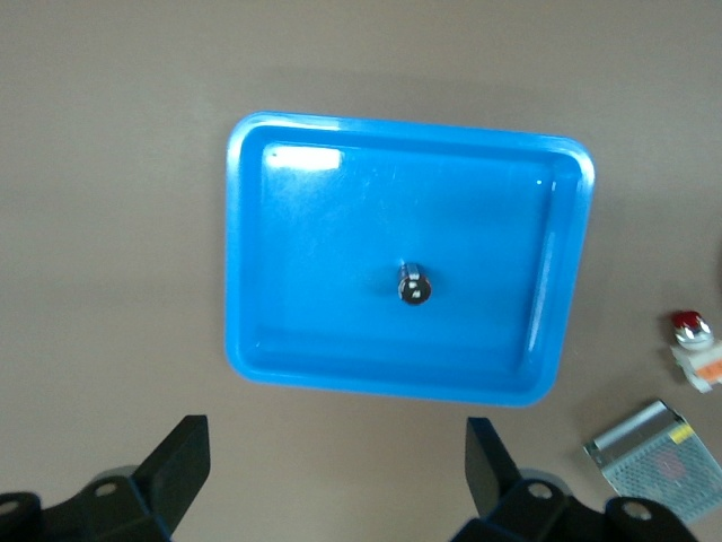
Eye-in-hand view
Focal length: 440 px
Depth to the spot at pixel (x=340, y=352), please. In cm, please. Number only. 46.9
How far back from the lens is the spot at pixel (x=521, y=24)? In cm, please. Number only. 39.1
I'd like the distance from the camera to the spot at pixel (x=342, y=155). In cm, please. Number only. 42.1
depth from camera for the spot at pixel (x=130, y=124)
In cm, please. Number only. 41.9
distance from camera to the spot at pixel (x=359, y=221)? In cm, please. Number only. 43.5
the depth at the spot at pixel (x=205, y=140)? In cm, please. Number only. 42.1
